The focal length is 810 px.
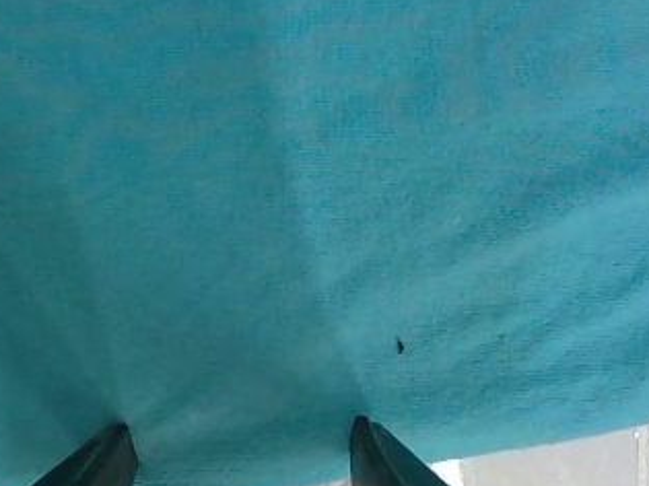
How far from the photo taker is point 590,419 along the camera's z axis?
0.16 meters

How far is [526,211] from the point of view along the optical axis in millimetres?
139

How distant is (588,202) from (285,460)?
0.234ft

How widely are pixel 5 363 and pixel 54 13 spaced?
0.06m

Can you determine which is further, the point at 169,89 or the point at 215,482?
the point at 215,482

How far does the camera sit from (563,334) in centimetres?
15.1

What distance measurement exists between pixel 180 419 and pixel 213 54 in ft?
0.21

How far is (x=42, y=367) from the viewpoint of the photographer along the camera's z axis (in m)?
0.13

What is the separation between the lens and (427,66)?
0.13 metres

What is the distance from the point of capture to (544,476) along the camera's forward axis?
0.573 feet

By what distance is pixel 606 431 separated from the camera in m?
0.17

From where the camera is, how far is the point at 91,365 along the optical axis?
135 mm

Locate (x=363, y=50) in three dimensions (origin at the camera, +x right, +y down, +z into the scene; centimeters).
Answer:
(0.5, -2.8, 12.3)

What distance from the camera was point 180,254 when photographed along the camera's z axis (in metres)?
0.13

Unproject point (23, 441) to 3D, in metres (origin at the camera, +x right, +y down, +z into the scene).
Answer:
(-0.054, 0.036, 0.138)

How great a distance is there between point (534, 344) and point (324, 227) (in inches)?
1.85

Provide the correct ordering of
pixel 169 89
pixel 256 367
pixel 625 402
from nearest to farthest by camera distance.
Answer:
pixel 169 89 → pixel 256 367 → pixel 625 402

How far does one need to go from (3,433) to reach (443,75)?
96 millimetres

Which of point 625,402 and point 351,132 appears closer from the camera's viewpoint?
point 351,132

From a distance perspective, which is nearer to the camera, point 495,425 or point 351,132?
point 351,132

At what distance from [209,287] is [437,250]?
3.9 cm

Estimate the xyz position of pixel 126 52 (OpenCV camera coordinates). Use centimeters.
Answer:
(-2.8, -2.6, 11.5)

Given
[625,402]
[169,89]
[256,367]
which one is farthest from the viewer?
[625,402]
